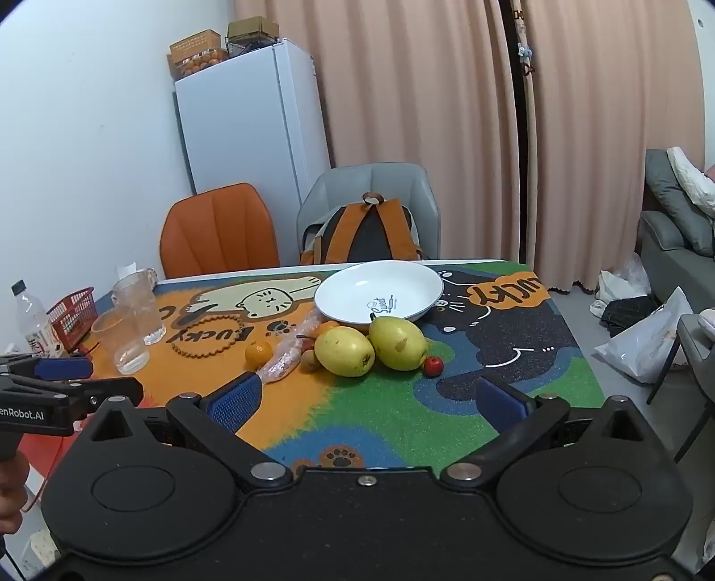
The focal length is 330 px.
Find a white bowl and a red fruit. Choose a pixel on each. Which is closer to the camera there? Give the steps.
White bowl: pixel (403, 289), depth ~ 57.5 cm
Red fruit: pixel (433, 366), depth ~ 38.9 cm
Comparison: 38.9 < 57.5
Closer: red fruit
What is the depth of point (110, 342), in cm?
41.8
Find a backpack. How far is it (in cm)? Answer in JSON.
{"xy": [373, 229], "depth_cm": 94.8}
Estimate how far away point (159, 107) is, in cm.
101.8
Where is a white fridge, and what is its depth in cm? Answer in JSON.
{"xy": [251, 115], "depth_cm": 111.7}
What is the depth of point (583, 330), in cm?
148.8
